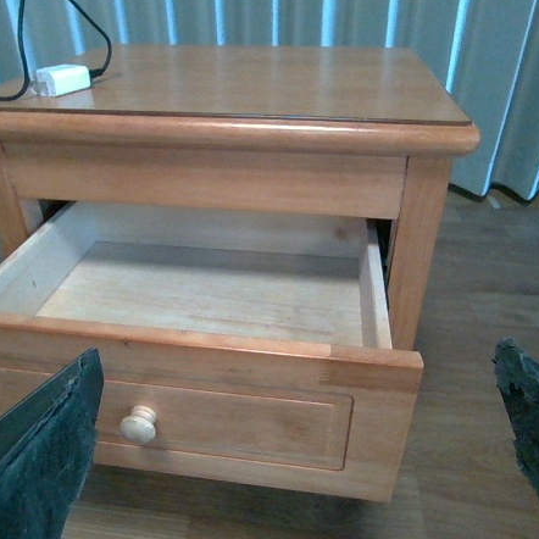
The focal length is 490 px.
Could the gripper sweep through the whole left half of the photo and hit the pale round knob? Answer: Yes
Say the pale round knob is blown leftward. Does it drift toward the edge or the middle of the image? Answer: The edge
